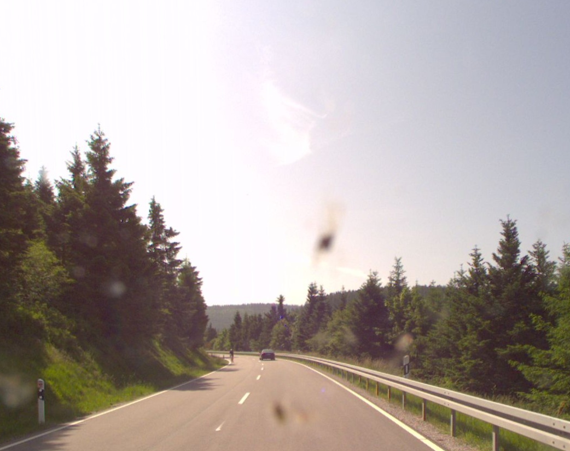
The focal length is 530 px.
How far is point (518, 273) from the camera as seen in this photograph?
87.2 feet

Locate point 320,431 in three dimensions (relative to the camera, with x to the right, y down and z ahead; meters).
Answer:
(0.65, 3.67, 9.14)

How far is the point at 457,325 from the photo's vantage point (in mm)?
33935

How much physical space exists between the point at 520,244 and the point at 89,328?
21.8m

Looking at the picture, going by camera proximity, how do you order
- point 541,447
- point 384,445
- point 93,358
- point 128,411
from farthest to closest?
point 93,358 > point 128,411 > point 384,445 > point 541,447

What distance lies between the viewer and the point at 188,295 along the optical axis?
6078 cm

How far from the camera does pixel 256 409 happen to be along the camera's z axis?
12.8 metres

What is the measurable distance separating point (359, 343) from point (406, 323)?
4.83 meters

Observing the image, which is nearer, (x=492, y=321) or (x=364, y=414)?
(x=364, y=414)

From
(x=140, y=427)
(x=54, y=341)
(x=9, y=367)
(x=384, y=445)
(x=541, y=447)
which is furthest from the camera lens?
(x=54, y=341)

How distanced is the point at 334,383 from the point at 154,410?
394 inches

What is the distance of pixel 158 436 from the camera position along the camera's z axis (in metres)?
9.15

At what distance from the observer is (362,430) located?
9178mm

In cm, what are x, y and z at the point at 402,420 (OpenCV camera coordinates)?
(244, 394, 1040)

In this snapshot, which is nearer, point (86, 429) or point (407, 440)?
point (407, 440)

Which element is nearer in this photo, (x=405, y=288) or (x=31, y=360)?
(x=31, y=360)

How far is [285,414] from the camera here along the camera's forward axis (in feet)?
38.5

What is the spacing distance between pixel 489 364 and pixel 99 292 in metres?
21.0

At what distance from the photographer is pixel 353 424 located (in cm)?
994

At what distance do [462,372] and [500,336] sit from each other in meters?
2.90

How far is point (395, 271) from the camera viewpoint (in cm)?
5230

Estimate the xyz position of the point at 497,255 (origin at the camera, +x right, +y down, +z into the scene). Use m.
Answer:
(11.11, 1.57, 27.93)

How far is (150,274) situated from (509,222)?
21.5 meters
